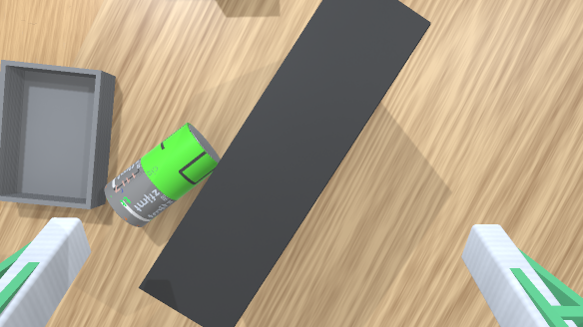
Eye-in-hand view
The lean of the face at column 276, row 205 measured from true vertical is 90 degrees.
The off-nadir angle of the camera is 4 degrees.
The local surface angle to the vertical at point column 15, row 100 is 0 degrees.
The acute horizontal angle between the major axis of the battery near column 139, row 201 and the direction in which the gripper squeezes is 39 degrees.
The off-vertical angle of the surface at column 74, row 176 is 90 degrees.
